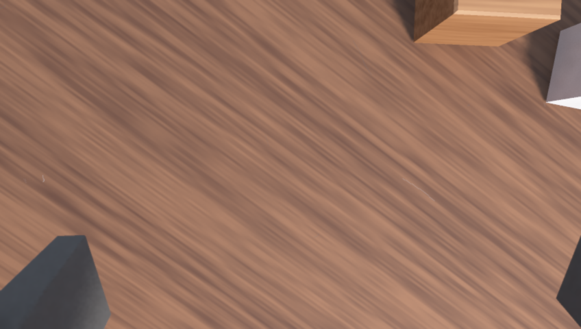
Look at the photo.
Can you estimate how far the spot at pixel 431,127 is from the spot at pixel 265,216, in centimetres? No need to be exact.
12 centimetres
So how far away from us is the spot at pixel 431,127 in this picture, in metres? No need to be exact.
0.24 metres
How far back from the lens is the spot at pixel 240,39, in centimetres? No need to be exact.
23 centimetres
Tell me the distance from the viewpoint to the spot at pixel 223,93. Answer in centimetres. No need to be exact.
23 centimetres
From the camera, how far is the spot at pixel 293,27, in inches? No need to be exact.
9 inches
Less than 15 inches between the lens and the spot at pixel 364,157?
yes
